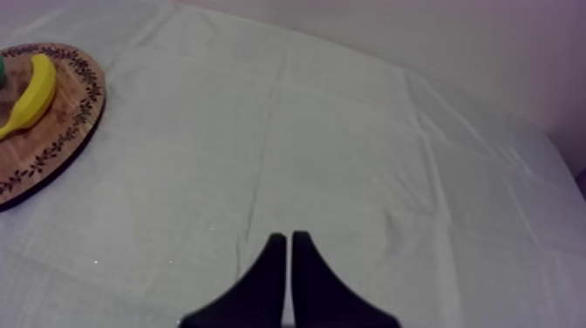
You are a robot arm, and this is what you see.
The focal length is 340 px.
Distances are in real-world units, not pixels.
the point at <232, 176> / the point at <528, 249> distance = 15.3 in.
the point at <389, 232> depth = 13.2 in.
distance camera to the point at <232, 176> = 13.2 in.
the point at <528, 249> z distance from camera = 14.6 in.
